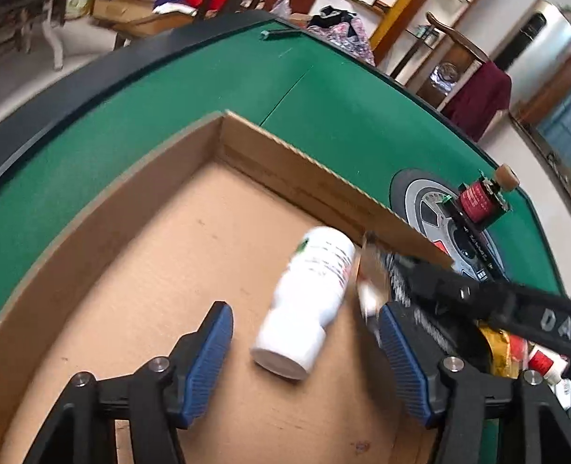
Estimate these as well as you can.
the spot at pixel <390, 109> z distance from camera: 43 cm.
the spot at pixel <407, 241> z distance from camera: 19 cm.
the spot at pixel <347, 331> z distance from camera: 17 cm.
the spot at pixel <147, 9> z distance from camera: 141 cm.
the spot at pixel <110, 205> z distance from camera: 12 cm.
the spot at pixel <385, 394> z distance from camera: 15 cm.
